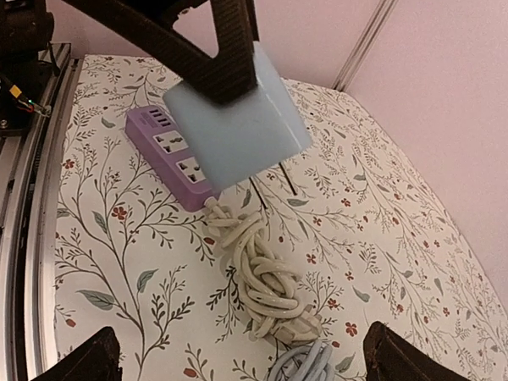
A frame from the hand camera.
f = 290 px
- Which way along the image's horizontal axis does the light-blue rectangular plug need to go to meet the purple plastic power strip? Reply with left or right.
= left
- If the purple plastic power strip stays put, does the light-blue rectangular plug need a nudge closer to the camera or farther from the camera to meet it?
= farther
